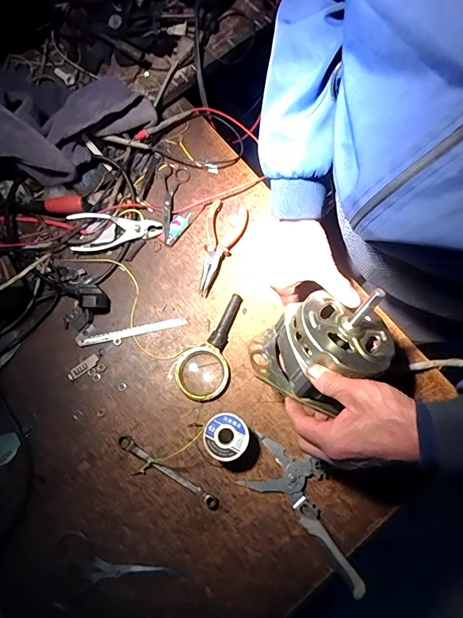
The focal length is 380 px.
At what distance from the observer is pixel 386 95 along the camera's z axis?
0.937ft

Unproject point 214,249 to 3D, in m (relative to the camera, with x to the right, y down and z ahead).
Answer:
(-0.024, -0.084, 0.542)

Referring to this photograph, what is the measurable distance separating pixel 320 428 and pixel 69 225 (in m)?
0.445

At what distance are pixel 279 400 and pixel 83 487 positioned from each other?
266mm

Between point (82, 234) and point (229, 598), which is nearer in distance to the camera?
point (229, 598)

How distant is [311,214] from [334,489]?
0.334 metres

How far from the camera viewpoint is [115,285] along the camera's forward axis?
1.776 ft

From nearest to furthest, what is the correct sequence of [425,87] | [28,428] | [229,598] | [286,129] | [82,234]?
[425,87] → [286,129] → [229,598] → [28,428] → [82,234]

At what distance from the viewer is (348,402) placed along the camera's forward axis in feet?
1.147

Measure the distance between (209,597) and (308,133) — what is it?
51.8 centimetres

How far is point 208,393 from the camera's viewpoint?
19.59 inches

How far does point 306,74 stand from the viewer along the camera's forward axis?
14.74 inches

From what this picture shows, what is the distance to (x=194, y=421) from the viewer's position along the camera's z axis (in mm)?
489

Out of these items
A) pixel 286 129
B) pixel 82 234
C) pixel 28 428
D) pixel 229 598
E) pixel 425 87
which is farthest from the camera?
pixel 82 234

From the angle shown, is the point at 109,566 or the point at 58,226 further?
the point at 58,226

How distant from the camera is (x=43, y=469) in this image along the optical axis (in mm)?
474

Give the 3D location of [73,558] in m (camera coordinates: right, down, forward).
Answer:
(-0.186, 0.293, 0.449)

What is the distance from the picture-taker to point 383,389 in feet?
1.105

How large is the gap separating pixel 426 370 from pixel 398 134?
1.112ft

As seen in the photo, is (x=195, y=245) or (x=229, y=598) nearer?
(x=229, y=598)

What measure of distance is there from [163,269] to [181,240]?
0.170 ft

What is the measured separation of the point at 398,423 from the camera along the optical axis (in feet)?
1.040

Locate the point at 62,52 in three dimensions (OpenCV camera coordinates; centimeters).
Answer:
(-26.8, -40.6, 60.5)
